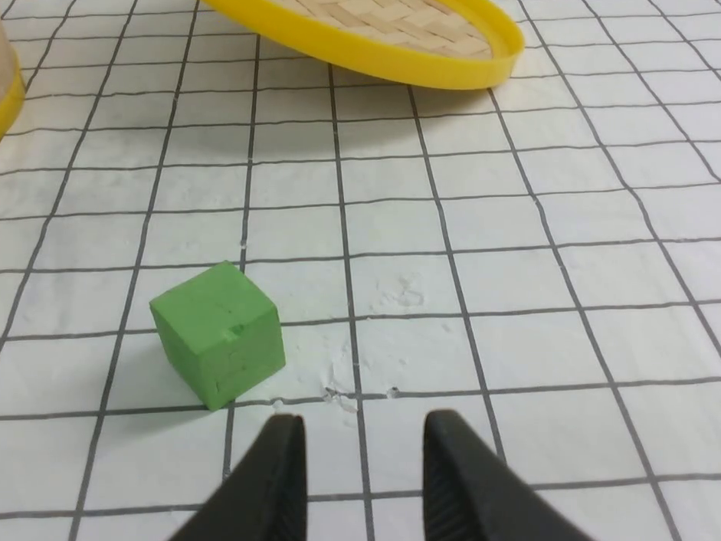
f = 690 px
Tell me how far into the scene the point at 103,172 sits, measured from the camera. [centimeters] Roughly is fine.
38 cm

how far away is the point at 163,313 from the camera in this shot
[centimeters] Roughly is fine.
25 cm

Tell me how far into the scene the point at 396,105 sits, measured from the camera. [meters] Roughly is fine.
0.44 m

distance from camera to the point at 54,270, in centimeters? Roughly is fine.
32 cm

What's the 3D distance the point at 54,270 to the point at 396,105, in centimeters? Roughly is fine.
23 cm

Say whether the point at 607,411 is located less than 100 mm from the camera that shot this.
no

